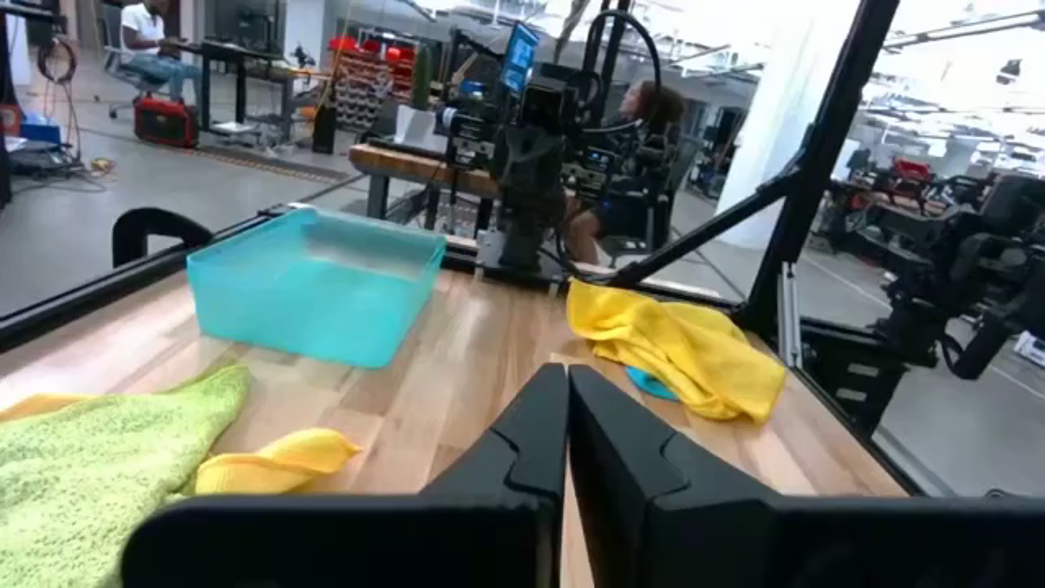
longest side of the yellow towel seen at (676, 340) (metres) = 0.258
